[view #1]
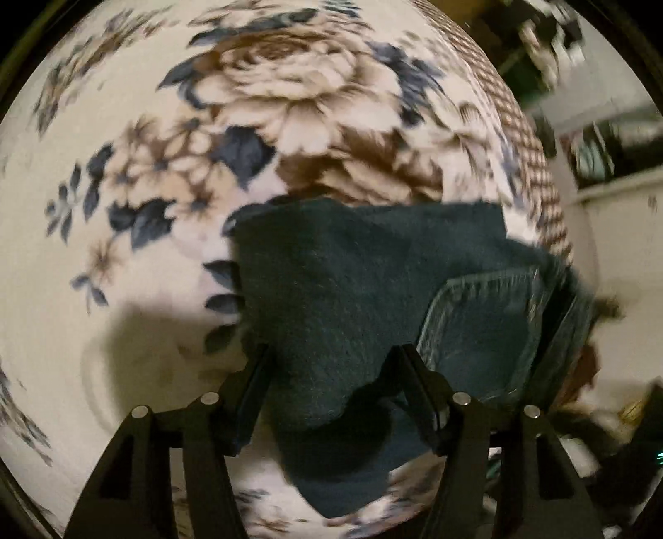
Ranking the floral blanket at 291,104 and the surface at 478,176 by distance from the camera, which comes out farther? The surface at 478,176.
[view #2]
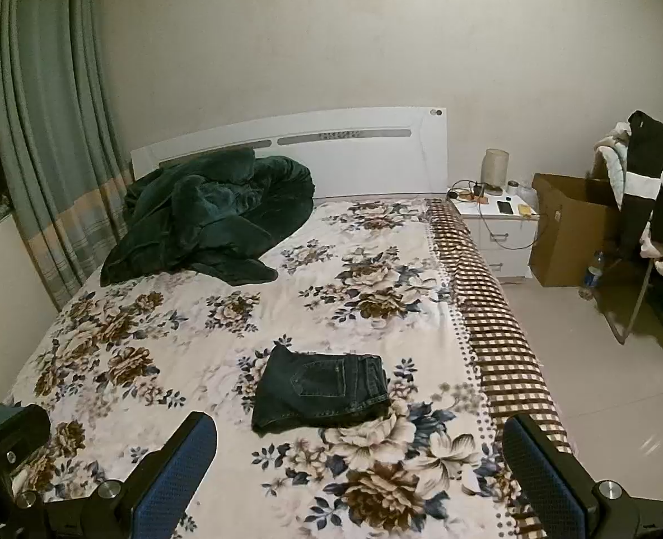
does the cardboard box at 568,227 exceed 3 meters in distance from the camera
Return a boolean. False
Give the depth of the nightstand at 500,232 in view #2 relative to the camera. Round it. 1.61 meters.
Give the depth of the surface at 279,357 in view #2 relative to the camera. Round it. 0.79 meters.
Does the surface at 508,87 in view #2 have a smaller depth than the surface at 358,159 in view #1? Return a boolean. False
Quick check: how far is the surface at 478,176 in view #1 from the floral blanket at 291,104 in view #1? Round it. 0.21 meters.
